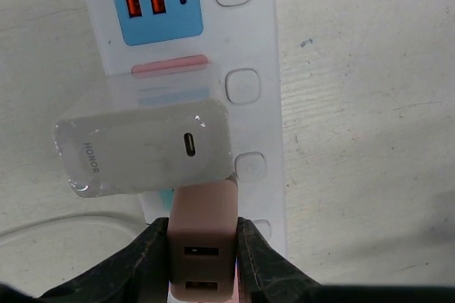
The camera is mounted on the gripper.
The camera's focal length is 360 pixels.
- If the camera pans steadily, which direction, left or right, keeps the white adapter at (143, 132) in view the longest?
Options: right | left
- left
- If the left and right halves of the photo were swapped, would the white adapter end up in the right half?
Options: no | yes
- yes
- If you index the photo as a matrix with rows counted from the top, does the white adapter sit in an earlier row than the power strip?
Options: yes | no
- no
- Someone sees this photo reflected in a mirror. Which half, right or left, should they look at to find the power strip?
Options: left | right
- right
